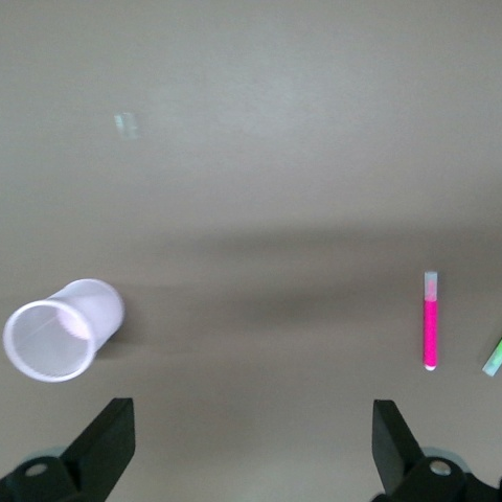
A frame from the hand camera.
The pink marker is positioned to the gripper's right.
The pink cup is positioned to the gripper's left.
